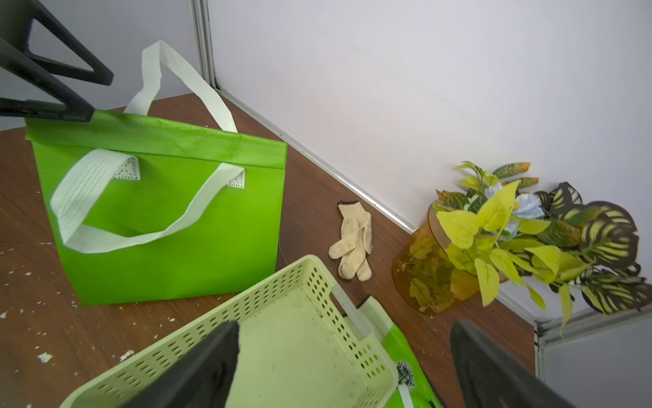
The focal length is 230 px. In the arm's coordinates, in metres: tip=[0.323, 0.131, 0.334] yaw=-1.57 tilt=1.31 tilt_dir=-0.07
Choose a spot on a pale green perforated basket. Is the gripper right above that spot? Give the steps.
Pale green perforated basket: pixel (311, 360)
Where the gripper would land: below the image
Gap right in the image ≈ 0.047 m
Gap up in the image ≈ 0.077 m
Image right, in the arm's axes = (cos(yaw), sin(yaw)) = (cos(-1.57), sin(-1.57)) = (0.001, -1.000)
Image up, in the arm's axes = (-sin(yaw), cos(yaw)) = (1.000, 0.001)
Move = gap right × image right + gap up × image up = 0.047 × (0.001, -1.000) + 0.077 × (1.000, 0.001) = (0.077, -0.047) m
New position = tip + move = (0.323, 0.131) + (0.077, -0.047) = (0.400, 0.084) m
Distance to move = √(0.077² + (-0.047)²) = 0.090 m
Lined up (within 0.02 m)? 0.090 ≥ 0.02, so no
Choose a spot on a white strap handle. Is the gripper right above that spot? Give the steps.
White strap handle: pixel (82, 186)
Where the gripper would land: below the image
Gap right in the image ≈ -0.221 m
Gap up in the image ≈ 0.131 m
Image right, in the arm's axes = (cos(yaw), sin(yaw)) = (cos(-1.57), sin(-1.57)) = (0.001, -1.000)
Image up, in the arm's axes = (-sin(yaw), cos(yaw)) = (1.000, 0.001)
Move = gap right × image right + gap up × image up = -0.221 × (0.001, -1.000) + 0.131 × (1.000, 0.001) = (0.131, 0.221) m
New position = tip + move = (0.323, 0.131) + (0.131, 0.221) = (0.454, 0.352) m
Distance to move = √(0.131² + 0.221²) = 0.257 m
Lined up (within 0.02 m)? 0.257 ≥ 0.02, so no
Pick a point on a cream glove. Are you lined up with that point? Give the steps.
Cream glove: pixel (351, 248)
Where the gripper would land: below the image
Gap right in the image ≈ 0.119 m
Gap up in the image ≈ 0.281 m
Image right, in the arm's axes = (cos(yaw), sin(yaw)) = (cos(-1.57), sin(-1.57)) = (0.001, -1.000)
Image up, in the arm's axes = (-sin(yaw), cos(yaw)) = (1.000, 0.001)
Move = gap right × image right + gap up × image up = 0.119 × (0.001, -1.000) + 0.281 × (1.000, 0.001) = (0.281, -0.119) m
New position = tip + move = (0.323, 0.131) + (0.281, -0.119) = (0.604, 0.012) m
Distance to move = √(0.281² + (-0.119)²) = 0.305 m
Lined up (within 0.02 m)? 0.305 ≥ 0.02, so no
